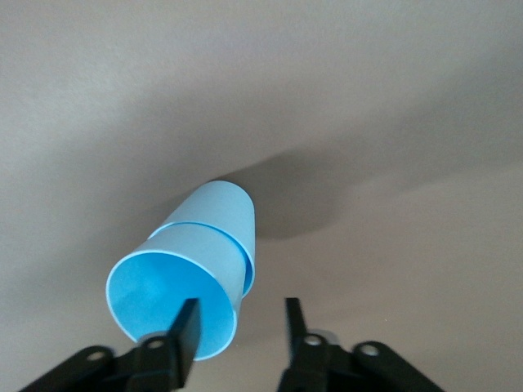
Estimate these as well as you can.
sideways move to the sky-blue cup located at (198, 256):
2.0 cm to the left
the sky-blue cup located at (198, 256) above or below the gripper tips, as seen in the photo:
above
